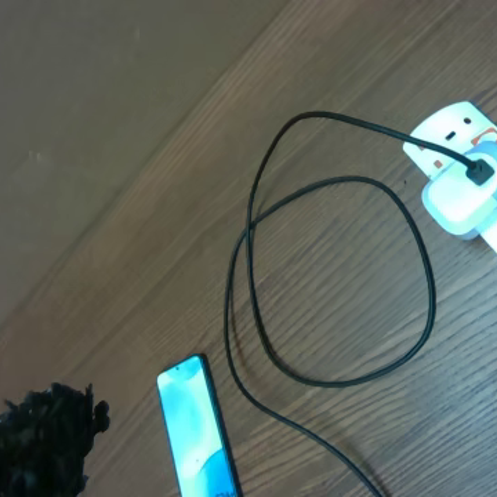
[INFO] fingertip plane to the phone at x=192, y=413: 288 mm
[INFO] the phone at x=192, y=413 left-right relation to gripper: Left
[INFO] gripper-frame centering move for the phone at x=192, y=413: 130 mm to the left, then 290 mm down
